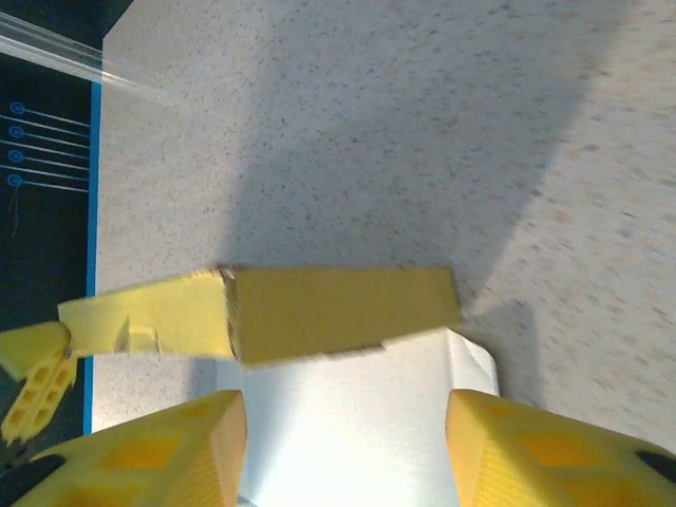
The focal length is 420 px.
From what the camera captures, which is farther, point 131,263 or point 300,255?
point 131,263

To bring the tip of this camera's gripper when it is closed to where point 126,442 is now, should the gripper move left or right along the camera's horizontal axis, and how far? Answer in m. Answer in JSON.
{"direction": "left", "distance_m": 0.038}

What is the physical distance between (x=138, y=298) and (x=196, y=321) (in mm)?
49

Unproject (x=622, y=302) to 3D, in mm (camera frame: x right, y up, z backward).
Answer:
(115, -18, -166)

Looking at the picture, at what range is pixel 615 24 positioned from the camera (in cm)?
17.3

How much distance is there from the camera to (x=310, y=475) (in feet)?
0.926

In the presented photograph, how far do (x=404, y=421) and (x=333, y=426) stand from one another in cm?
5.7

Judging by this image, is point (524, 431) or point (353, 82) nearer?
point (524, 431)

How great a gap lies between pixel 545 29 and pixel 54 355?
313 mm

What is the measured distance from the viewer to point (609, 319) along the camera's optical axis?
0.169 metres

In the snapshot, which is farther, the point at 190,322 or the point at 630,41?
the point at 630,41

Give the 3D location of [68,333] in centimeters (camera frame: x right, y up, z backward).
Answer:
(-16.3, -4.5, -24.6)

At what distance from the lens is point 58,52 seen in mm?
629

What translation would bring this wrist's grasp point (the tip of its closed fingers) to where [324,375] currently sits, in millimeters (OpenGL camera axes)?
(-11, -44, -185)

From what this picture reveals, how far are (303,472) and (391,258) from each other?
165 millimetres

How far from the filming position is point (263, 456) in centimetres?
31.7

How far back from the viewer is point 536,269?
0.189m

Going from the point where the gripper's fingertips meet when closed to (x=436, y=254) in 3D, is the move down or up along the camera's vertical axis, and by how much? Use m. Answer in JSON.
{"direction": "up", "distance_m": 0.037}

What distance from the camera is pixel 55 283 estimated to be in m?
0.631

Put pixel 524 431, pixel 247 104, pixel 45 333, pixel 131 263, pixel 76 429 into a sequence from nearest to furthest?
pixel 524 431 → pixel 45 333 → pixel 247 104 → pixel 131 263 → pixel 76 429

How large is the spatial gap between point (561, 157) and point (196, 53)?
38.1 centimetres

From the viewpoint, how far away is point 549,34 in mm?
190

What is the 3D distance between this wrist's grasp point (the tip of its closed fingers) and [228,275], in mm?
53

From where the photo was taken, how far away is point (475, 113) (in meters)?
0.213

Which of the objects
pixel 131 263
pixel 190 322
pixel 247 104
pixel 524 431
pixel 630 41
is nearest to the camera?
pixel 524 431

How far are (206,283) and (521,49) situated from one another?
184mm

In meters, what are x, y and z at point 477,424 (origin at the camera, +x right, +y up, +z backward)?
(0.025, -0.030, -0.074)
